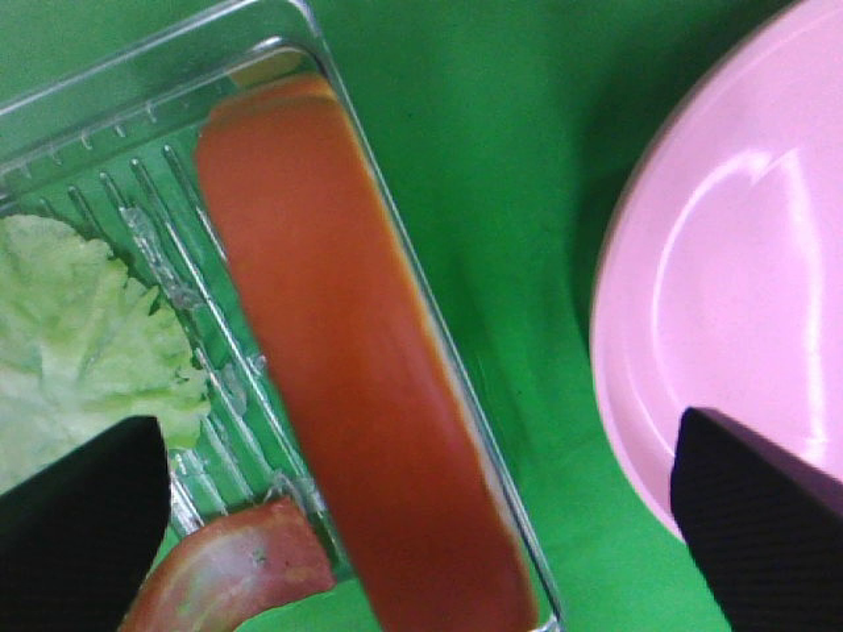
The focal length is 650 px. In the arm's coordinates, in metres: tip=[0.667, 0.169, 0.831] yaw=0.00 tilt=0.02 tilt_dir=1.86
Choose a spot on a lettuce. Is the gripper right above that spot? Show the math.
Lettuce: at (95, 352)
Going straight down, the gripper lands at: (415, 286)
Offset right in the image ≈ -0.099 m
Offset up in the image ≈ -0.019 m
Image right, in the arm's axes = (cos(yaw), sin(yaw)) = (cos(0.00), sin(0.00)) = (1.000, 0.000)
Image up, in the arm's axes = (-sin(yaw), cos(yaw)) = (0.000, 1.000)
Move = offset right × image right + offset up × image up = -0.099 × (1.000, 0.000) + (-0.019) × (0.000, 1.000) = (-0.099, -0.019) m
Goal = tip + move = (0.667, 0.169) + (-0.099, -0.019) = (0.568, 0.150) m
Length of the move = √((-0.099)² + (-0.019)²) = 0.101 m
Lined up (within 0.02 m)? 0.101 ≥ 0.02, so no
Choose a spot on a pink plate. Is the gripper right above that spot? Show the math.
Pink plate: at (718, 315)
Going straight down, the gripper lands at: (415, 286)
Offset right in the image ≈ 0.096 m
Offset up in the image ≈ -0.005 m
Image right, in the arm's axes = (cos(yaw), sin(yaw)) = (cos(0.00), sin(0.00)) = (1.000, 0.000)
Image up, in the arm's axes = (-sin(yaw), cos(yaw)) = (0.000, 1.000)
Move = offset right × image right + offset up × image up = 0.096 × (1.000, 0.000) + (-0.005) × (0.000, 1.000) = (0.096, -0.005) m
Goal = tip + move = (0.667, 0.169) + (0.096, -0.005) = (0.763, 0.164) m
Length of the move = √(0.096² + (-0.005)²) = 0.096 m
Lined up (within 0.02 m)? 0.096 ≥ 0.02, so no
